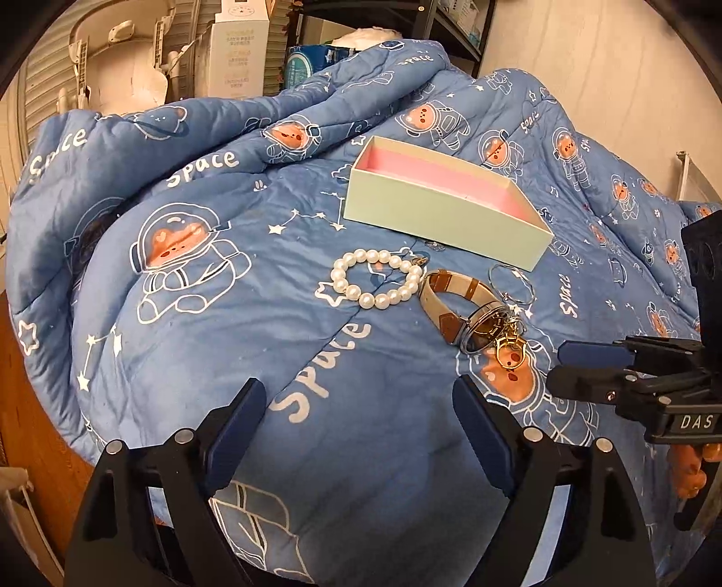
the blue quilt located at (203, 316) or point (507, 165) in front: blue quilt located at (203, 316)
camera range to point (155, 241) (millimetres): 152
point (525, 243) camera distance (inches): 8.8
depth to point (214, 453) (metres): 0.066
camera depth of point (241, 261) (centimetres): 16.6
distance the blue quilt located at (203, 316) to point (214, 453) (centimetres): 8.6
